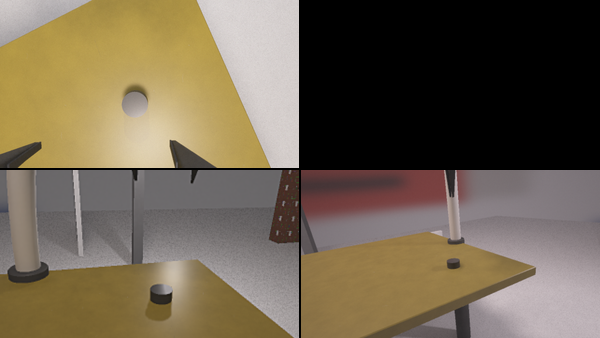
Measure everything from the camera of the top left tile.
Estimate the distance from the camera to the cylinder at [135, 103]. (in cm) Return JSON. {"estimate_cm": 37.1}
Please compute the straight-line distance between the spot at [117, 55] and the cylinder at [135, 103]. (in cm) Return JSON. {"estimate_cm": 9.5}
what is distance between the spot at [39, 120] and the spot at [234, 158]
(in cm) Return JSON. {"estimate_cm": 38.0}
